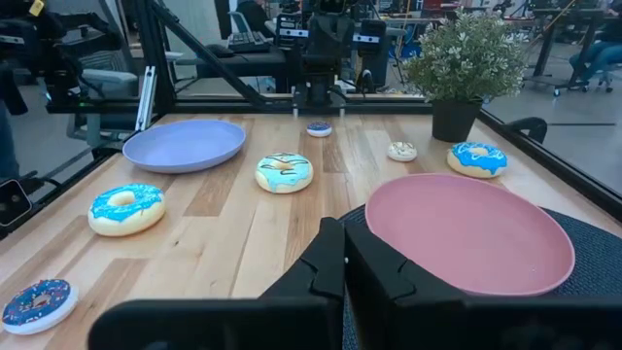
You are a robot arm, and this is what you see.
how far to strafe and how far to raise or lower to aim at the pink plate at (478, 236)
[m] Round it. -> Right: 0.17 meters, down: 0.12 meters.
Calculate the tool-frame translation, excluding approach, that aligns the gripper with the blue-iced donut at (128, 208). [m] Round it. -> Left: 0.22 meters, down: 0.10 meters.
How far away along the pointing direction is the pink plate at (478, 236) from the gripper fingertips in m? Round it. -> 0.20 meters.
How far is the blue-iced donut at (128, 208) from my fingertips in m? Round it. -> 0.32 meters.
